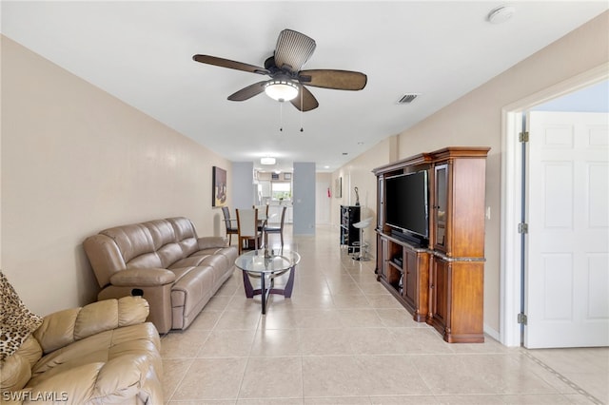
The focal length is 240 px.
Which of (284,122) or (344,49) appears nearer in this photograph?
(344,49)

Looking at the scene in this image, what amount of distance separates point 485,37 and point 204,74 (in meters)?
2.29

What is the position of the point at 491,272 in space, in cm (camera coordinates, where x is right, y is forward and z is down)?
(186, 244, 70)

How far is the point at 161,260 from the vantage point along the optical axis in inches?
122

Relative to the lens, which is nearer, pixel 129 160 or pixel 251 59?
pixel 251 59

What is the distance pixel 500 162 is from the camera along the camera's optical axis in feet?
7.55

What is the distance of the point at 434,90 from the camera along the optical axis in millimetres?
2641

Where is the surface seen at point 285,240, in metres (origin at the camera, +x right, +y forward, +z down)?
(-0.59, 7.81, 1.20)

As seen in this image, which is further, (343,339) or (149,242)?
(149,242)

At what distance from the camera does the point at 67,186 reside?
7.27 feet

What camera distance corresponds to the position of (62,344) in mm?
1599

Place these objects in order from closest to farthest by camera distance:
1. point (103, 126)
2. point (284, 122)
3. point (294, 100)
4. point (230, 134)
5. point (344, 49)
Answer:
1. point (344, 49)
2. point (294, 100)
3. point (103, 126)
4. point (284, 122)
5. point (230, 134)

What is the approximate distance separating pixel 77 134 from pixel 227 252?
7.79 feet

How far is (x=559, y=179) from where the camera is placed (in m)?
2.19

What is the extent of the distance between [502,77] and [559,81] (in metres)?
0.52

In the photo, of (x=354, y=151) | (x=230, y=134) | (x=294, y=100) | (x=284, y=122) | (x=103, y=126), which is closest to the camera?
(x=294, y=100)

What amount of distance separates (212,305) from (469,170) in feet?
10.8

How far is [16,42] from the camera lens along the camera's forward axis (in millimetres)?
1805

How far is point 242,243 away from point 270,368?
13.2ft

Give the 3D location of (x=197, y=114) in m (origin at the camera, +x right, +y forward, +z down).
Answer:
(-1.50, 3.42, -1.23)

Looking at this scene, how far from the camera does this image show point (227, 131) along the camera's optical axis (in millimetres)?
4316

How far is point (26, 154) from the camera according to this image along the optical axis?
1874 millimetres

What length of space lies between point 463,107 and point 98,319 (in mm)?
3930
